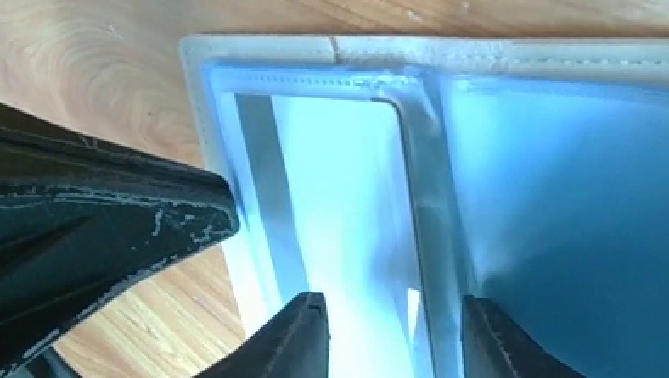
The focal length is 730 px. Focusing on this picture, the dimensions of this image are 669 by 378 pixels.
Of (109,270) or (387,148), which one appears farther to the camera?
(109,270)

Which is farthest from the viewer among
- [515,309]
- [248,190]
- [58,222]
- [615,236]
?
[248,190]

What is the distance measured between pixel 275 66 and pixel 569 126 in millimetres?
72

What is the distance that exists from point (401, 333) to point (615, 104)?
75 millimetres

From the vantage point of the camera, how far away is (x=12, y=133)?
15.5 cm

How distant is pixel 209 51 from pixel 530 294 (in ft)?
0.330

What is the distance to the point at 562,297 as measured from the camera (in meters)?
0.129

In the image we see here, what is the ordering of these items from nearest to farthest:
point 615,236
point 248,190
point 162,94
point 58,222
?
point 615,236
point 58,222
point 248,190
point 162,94

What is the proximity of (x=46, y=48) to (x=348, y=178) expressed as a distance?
0.146 meters

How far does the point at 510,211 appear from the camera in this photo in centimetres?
13.2

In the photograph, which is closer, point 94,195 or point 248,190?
point 94,195

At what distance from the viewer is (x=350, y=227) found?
16.3 centimetres

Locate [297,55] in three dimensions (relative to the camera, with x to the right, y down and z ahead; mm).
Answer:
(-7, -29, 162)

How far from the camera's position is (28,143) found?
6.16 inches

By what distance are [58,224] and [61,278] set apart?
0.056ft

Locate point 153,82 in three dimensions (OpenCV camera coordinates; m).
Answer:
(-0.050, -0.030, 0.212)

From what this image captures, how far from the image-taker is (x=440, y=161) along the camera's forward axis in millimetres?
140

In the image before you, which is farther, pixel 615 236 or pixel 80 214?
pixel 80 214

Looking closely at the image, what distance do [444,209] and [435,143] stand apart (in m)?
0.014

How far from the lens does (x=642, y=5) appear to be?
0.104 m

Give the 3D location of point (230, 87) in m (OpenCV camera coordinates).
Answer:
(-0.024, -0.024, 0.176)

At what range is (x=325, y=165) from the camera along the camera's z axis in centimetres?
16.1

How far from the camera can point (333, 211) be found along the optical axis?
16.4cm
